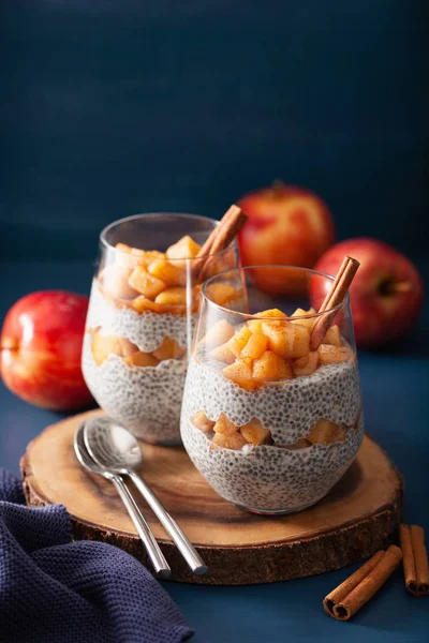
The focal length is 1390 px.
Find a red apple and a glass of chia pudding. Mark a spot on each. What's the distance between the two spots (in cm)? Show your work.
Red apple: pixel (283, 230), depth ≈ 100.9 cm
Glass of chia pudding: pixel (271, 392), depth ≈ 64.7 cm
Difference across the image ≈ 10.1 cm
Depth difference = 100.9 − 64.7 = 36.2 cm
Straight-line distance = √(difference across the image² + depth difference²) = √(10.1² + 36.2²) = 37.6 cm
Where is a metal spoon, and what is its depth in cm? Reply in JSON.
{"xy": [124, 463], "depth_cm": 73.2}
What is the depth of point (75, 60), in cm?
102.9
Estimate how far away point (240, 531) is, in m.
0.68
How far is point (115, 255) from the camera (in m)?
0.73
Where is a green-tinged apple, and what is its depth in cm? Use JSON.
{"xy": [375, 289], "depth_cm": 93.0}
